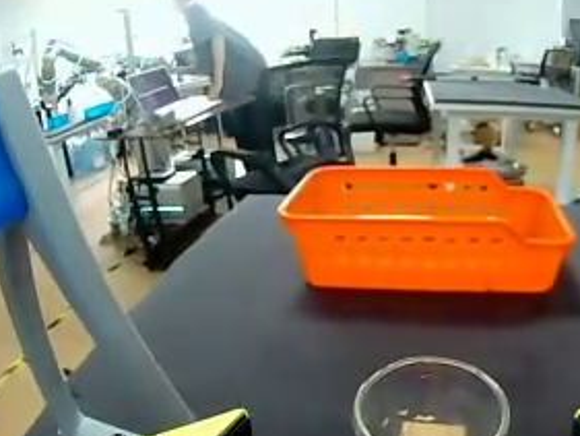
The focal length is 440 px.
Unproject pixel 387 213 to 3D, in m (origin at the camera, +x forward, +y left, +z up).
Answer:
(0.537, -0.120, 0.005)

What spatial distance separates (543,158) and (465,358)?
347.7 cm

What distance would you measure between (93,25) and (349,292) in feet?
18.706

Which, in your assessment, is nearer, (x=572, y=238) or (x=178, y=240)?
(x=572, y=238)

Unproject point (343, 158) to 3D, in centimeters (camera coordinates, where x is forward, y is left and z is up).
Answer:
(178.8, -21.5, 24.6)

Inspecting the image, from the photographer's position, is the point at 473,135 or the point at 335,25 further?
the point at 335,25

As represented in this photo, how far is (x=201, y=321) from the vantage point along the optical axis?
443mm

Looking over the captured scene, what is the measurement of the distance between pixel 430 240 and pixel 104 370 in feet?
1.128

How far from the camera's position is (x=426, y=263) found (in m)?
0.407

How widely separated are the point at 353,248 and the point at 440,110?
1358 millimetres

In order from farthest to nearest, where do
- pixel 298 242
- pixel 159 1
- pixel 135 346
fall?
pixel 159 1 → pixel 298 242 → pixel 135 346

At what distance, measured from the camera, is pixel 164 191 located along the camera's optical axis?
2.575 m

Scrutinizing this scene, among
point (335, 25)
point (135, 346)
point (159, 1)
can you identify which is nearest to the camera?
point (135, 346)

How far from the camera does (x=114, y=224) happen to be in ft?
9.376

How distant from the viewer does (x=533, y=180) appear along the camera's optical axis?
8.909 ft

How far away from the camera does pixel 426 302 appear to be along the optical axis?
0.410m

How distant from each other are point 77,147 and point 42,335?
500.1cm

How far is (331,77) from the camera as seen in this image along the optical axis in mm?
2217

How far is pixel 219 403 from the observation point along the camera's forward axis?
1.097 feet

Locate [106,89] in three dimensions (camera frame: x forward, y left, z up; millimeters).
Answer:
(2493, 1182, 790)

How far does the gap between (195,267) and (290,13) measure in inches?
201.58

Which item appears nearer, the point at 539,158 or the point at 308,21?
the point at 539,158

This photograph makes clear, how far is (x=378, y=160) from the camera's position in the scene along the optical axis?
316.9 centimetres
